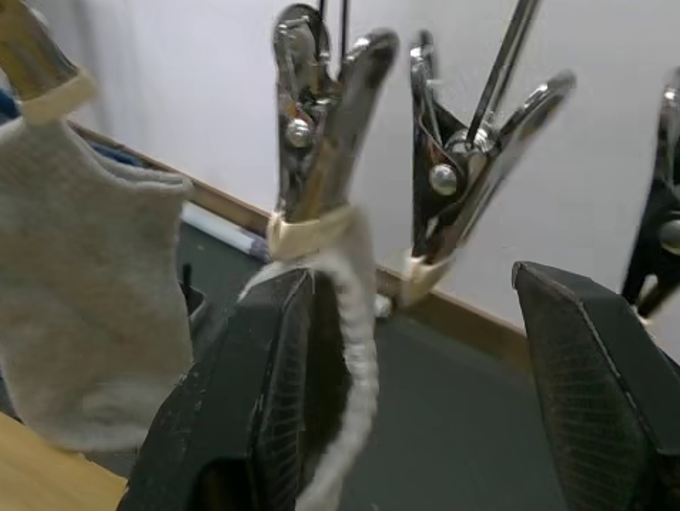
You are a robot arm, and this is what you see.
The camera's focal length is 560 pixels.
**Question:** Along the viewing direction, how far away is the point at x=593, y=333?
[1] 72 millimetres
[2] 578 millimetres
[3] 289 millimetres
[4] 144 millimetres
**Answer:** 1

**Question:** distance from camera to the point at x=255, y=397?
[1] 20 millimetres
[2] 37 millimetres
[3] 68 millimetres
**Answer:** 3

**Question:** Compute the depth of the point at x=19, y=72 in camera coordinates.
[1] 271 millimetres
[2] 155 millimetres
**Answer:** 2

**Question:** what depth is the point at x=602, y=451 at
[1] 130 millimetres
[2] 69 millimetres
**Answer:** 2

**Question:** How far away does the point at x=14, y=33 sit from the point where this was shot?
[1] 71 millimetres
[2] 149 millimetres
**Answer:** 2

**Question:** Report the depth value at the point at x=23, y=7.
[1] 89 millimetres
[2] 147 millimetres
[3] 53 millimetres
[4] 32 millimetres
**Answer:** 2

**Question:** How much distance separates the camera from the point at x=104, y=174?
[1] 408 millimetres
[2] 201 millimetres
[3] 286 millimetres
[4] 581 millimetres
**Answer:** 2

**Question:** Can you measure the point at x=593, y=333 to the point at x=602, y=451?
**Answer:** 15 millimetres

